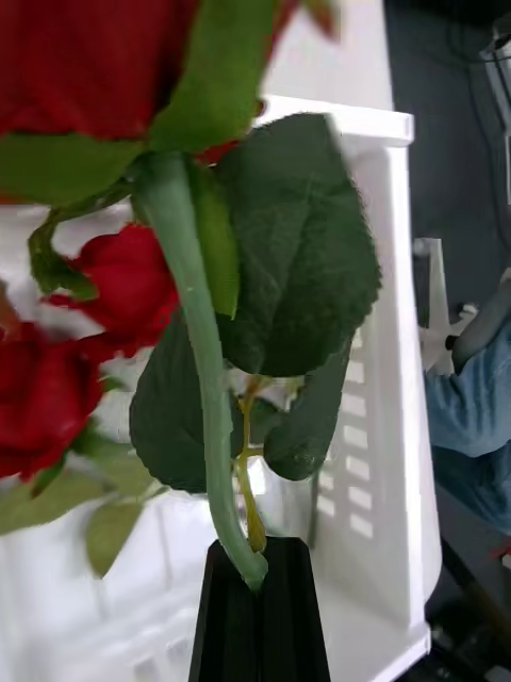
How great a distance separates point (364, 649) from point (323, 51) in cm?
46.1

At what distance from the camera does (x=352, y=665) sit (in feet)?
0.931

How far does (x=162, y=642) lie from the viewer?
12.42 inches

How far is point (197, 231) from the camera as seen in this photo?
0.064 meters

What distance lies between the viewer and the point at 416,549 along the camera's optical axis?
0.971 ft

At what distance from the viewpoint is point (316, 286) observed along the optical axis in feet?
0.223

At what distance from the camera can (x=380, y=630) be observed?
304 mm

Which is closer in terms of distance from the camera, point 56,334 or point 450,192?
point 56,334

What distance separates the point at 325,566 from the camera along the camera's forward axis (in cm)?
36.8

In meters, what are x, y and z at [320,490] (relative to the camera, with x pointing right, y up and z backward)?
(0.061, -0.127, -0.357)

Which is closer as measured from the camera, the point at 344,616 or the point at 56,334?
the point at 56,334

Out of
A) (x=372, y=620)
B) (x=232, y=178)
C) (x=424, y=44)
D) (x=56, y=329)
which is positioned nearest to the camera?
(x=232, y=178)

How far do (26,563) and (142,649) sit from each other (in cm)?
12.1

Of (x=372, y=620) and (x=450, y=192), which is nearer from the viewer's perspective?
(x=372, y=620)

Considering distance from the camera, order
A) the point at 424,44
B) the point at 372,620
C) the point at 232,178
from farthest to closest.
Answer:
the point at 424,44, the point at 372,620, the point at 232,178

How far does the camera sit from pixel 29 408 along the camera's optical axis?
0.653 ft

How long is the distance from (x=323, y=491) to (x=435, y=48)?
5.580ft

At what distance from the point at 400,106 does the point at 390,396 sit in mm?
1464

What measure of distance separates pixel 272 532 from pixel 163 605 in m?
0.100

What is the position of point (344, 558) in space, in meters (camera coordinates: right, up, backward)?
(0.080, -0.183, -0.350)

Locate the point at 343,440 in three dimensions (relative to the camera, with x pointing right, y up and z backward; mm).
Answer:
(73, -77, -328)

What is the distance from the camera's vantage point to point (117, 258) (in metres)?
0.201

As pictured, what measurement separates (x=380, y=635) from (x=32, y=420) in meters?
0.283
